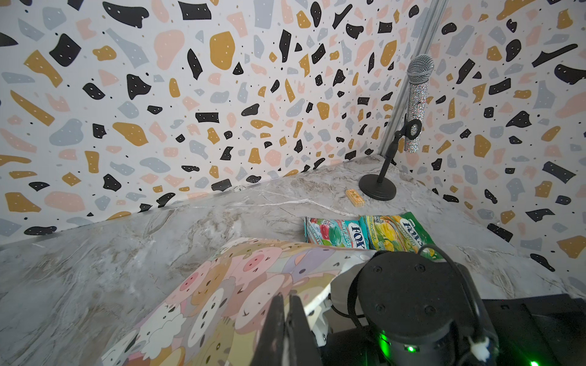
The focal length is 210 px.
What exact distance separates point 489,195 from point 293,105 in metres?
0.628

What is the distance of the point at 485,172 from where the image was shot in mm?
601

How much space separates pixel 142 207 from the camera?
53.8 cm

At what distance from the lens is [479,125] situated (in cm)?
59.3

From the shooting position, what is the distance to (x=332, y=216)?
558 millimetres

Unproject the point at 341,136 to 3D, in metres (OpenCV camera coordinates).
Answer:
(0.188, -0.190, 0.734)

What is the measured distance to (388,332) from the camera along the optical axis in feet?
0.396

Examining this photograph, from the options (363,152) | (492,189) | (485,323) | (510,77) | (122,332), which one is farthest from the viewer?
(363,152)

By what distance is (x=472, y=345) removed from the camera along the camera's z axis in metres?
0.112

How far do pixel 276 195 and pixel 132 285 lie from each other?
370 millimetres

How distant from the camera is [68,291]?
37.0 centimetres

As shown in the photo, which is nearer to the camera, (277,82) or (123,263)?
(123,263)

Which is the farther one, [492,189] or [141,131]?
[492,189]

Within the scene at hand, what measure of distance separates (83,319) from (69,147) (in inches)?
11.88

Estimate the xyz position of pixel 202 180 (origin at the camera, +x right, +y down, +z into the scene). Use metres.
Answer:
(-0.246, -0.034, 0.578)

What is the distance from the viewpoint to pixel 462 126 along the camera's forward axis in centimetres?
62.4

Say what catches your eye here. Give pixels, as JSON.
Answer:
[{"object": "paper bag", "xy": [222, 301]}]

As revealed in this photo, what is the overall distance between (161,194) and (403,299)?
0.587 meters
